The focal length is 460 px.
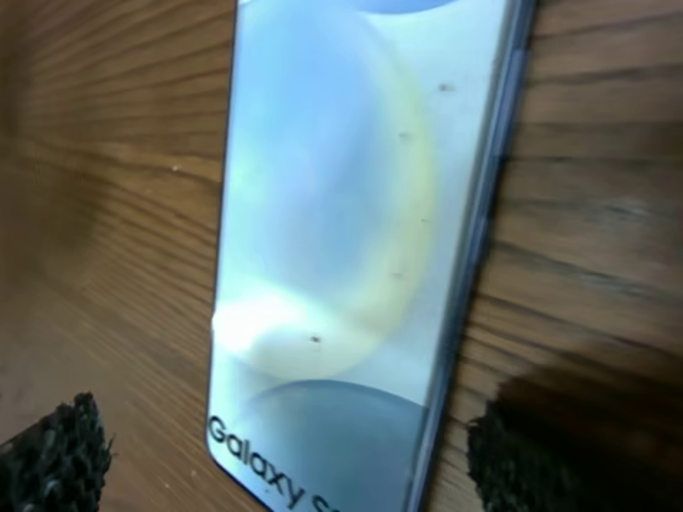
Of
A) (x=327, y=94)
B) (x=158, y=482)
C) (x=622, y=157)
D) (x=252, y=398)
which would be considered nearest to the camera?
(x=622, y=157)

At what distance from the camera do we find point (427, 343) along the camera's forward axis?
10.0 centimetres

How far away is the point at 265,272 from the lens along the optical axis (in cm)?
12.7

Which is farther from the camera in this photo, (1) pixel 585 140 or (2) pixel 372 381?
(2) pixel 372 381

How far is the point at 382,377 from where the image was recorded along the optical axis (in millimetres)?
109

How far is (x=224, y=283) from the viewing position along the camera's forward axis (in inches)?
5.52

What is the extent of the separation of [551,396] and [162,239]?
0.441 feet

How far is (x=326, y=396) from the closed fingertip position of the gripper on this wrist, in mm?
26

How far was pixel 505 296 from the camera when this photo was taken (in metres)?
0.098

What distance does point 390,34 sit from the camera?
94 mm

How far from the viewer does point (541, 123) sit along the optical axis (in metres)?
0.090

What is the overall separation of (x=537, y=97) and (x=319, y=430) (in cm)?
9.4

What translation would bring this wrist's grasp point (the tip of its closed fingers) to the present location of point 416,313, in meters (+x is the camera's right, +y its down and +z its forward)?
(0.024, -0.022, 0.006)

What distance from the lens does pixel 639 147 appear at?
82mm

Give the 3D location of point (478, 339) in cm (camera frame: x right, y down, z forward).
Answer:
(2.9, 1.8, 10.2)

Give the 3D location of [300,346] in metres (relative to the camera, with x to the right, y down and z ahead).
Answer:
(-0.011, 0.024, 0.123)

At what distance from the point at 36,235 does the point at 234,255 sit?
172 mm

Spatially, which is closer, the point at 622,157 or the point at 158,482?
the point at 622,157

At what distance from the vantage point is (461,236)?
9.2 centimetres

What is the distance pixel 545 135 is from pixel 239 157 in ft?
0.252

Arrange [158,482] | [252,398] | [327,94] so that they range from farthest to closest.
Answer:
[158,482] → [252,398] → [327,94]

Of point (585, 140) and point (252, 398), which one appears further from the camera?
point (252, 398)

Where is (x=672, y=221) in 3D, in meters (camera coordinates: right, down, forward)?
(0.054, -0.006, 0.080)

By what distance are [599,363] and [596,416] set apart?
10 mm

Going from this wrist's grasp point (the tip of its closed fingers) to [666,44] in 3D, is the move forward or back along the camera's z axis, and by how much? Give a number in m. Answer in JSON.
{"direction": "back", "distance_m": 0.017}

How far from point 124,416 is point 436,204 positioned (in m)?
0.181

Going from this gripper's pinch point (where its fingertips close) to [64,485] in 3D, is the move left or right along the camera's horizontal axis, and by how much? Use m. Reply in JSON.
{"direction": "left", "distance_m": 0.041}
